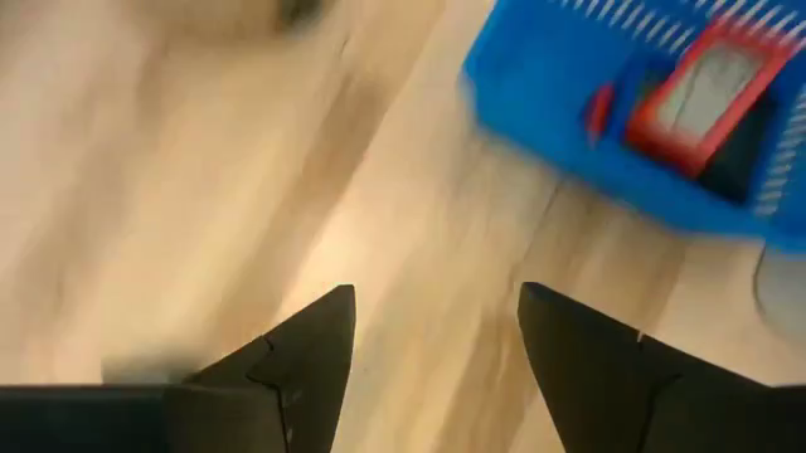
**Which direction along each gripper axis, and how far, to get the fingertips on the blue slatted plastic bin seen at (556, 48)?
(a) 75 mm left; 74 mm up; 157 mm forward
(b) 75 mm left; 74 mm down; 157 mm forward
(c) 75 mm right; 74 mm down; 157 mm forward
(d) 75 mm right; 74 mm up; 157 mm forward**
d

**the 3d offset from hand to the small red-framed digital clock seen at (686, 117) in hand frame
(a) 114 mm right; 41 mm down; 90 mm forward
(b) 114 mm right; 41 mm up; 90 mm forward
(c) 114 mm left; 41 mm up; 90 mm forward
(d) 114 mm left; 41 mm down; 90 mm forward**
b

